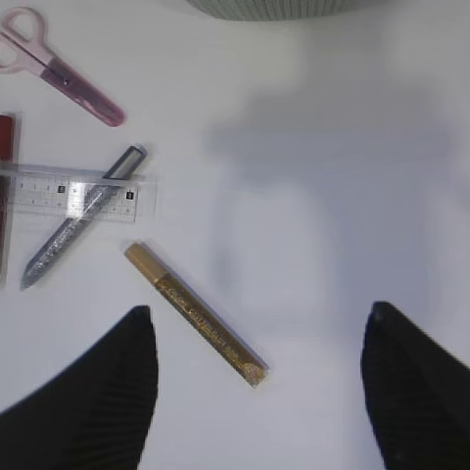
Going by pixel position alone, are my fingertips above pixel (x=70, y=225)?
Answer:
no
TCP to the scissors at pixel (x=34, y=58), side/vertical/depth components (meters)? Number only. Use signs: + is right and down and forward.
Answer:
(-0.161, -0.031, 0.284)
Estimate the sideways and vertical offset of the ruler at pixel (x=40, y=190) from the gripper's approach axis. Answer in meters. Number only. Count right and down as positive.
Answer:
(-0.150, 0.053)
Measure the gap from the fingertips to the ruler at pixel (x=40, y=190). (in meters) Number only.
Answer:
0.277
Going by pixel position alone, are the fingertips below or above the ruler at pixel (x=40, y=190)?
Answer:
below
